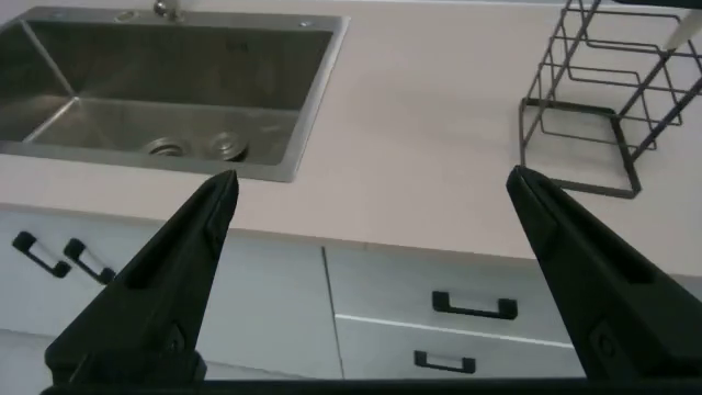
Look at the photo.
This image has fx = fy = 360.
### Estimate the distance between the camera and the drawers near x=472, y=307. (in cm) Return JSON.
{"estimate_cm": 43.2}

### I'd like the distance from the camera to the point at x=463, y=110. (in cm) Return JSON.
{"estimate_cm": 46.5}

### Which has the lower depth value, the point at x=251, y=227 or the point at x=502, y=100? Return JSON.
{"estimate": "point at x=251, y=227"}

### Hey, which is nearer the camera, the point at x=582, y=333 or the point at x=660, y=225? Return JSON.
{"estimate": "point at x=582, y=333"}

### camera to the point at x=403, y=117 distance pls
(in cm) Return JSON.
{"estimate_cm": 45.7}

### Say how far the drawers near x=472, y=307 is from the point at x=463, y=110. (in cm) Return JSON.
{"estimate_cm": 25.0}

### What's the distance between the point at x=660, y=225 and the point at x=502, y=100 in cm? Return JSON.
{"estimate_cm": 22.9}

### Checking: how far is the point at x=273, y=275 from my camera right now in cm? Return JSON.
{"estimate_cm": 42.9}

